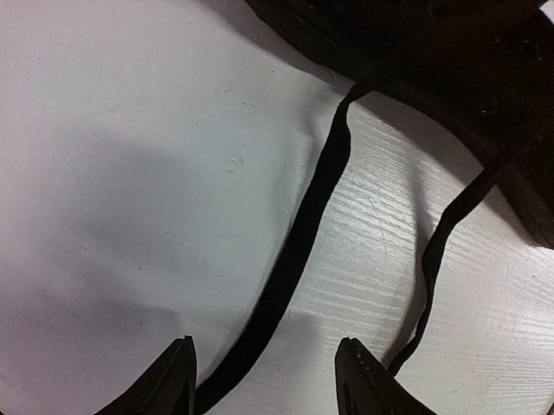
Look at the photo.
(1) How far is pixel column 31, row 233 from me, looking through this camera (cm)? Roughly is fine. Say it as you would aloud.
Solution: Eleven centimetres
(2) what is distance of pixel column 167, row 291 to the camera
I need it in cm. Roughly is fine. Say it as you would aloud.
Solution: Eleven centimetres
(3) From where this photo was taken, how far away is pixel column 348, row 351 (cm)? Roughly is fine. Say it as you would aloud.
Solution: Nine centimetres
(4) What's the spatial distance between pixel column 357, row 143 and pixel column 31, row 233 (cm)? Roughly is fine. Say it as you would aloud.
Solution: Sixteen centimetres
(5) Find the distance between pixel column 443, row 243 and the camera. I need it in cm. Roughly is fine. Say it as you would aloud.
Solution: Eleven centimetres
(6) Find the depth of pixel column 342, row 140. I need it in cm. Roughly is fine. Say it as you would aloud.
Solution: Eleven centimetres
